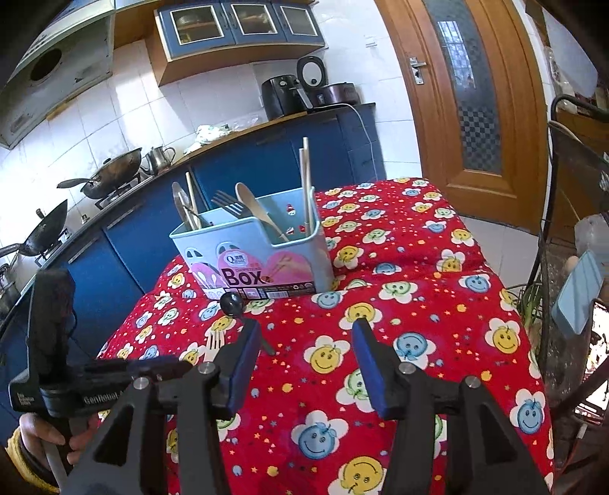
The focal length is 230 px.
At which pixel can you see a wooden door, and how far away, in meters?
[467, 95], 0.777 meters

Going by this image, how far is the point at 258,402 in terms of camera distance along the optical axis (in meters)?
0.170

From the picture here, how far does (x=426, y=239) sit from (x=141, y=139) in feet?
4.428

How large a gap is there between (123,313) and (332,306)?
2.693 ft

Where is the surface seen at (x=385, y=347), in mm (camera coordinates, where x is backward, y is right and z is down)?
(-93, 34, 36)

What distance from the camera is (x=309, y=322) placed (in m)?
0.229

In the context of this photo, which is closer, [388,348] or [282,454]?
[388,348]

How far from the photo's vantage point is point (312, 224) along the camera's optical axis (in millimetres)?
266

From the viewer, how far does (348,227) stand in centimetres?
35.5

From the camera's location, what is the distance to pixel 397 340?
0.593ft

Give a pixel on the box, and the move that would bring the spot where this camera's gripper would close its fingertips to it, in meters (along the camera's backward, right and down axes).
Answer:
[259,259], offset (-0.122, -0.051, -0.042)

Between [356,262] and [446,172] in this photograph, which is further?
[446,172]

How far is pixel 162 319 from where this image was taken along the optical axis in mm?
311

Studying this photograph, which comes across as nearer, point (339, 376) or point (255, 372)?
point (339, 376)

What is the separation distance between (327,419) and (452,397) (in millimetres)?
111

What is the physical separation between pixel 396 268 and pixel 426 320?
106 millimetres

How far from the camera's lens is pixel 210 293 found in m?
0.311

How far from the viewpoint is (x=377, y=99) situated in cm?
119.8

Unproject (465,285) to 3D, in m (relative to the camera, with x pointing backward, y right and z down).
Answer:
(-0.198, 0.164, 0.021)
